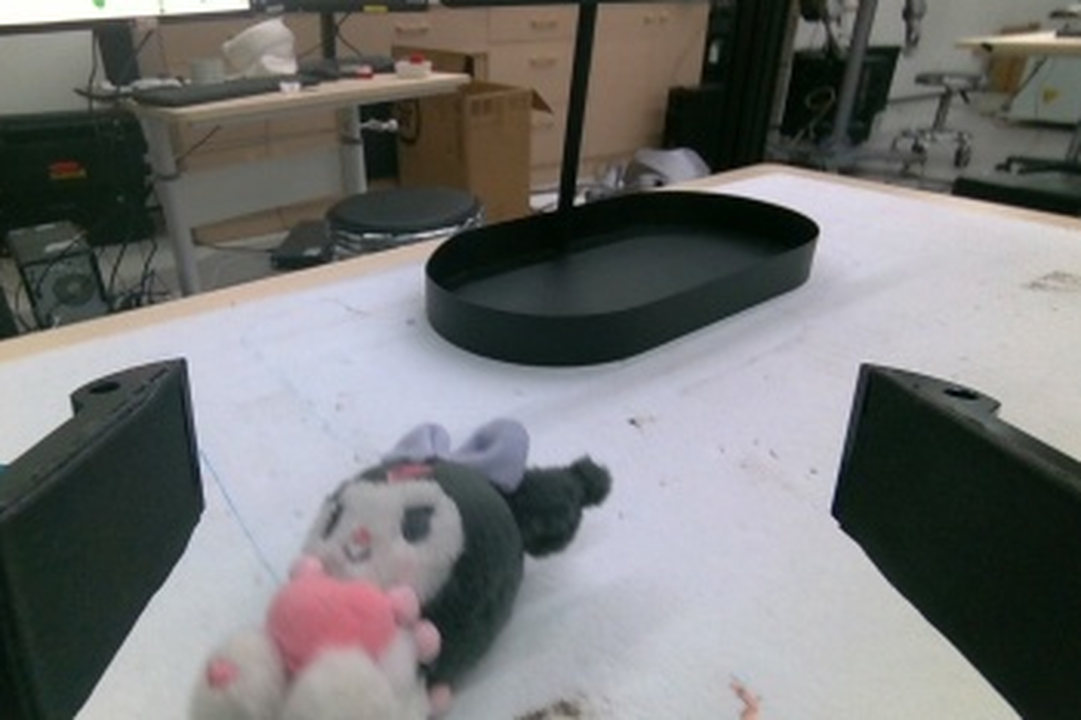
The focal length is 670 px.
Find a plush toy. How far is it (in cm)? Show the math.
Position in the image: (423, 533)
Opposite edges: (311, 526), (481, 653)
Apparent size = √((481 - 311)² + (653 - 526)²) = 212 px
Actual size ≈ 5.7 cm
Distance from the camera = focal length × actual size / apparent size = 670 × 5.7 / 212 = 18.0 cm
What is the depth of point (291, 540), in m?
0.242
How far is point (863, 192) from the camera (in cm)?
64.0
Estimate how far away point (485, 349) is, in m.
0.360
